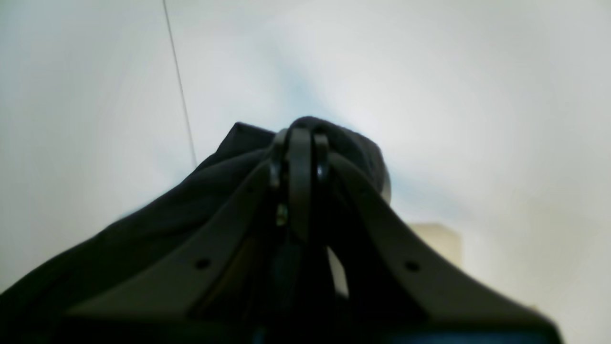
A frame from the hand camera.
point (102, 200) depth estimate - 22.5 cm
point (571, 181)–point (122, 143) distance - 32.3 cm
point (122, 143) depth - 22.7 cm
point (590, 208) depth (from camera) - 14.4 cm
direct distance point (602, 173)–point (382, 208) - 16.0 cm
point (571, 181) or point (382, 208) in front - Point (382, 208)
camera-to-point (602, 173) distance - 14.4 cm
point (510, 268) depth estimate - 15.1 cm
